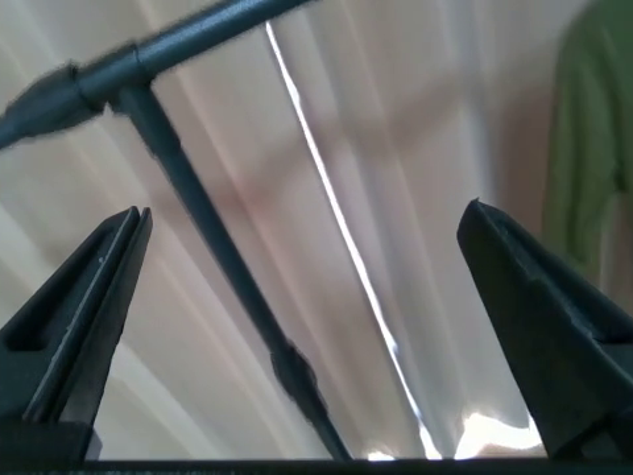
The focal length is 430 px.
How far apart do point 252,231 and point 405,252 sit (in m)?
0.228

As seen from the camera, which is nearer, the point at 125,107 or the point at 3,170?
the point at 125,107

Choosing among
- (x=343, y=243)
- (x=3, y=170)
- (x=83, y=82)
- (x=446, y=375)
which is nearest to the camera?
(x=83, y=82)

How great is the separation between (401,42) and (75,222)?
429 millimetres

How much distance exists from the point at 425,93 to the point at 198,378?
21.23 inches

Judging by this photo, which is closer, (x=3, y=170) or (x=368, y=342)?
(x=3, y=170)

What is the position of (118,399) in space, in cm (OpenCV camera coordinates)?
(-33.5, 27.3, 68.6)

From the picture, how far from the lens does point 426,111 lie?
20.56 inches

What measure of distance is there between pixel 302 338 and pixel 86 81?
55.4cm

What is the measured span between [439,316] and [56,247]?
580 mm

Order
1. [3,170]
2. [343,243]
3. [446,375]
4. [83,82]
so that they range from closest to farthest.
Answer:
[83,82], [3,170], [343,243], [446,375]

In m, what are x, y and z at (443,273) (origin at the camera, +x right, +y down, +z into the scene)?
(0.190, 0.055, 0.673)

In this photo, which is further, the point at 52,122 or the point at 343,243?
the point at 343,243

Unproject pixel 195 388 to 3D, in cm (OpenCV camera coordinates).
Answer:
(-20.4, 25.3, 69.9)

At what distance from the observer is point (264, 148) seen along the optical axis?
1.599ft

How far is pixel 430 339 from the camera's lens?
2.461 ft

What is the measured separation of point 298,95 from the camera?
0.468 m

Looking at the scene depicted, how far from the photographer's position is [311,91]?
1.550 feet

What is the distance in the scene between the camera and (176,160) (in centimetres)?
23.9

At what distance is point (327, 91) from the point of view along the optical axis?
1.573 ft

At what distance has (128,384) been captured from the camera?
0.663 meters

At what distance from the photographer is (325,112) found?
19.30 inches

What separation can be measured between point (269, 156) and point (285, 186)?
4.6 centimetres
